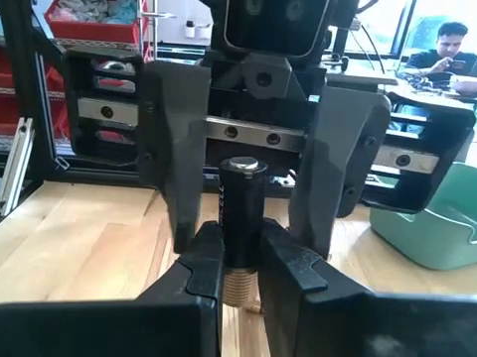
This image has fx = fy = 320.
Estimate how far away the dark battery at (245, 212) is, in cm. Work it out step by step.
Real span ≈ 1.3 cm
Endpoints: (218, 212), (262, 213)
Span in pixels = √((262 - 218)² + (213 - 212)²) = 44 px
Distance = focal length × real span / span in pixels = 320 × 1.3 / 44 = 9.5 cm
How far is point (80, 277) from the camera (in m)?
0.347
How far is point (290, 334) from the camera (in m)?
0.065
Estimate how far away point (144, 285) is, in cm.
34.2
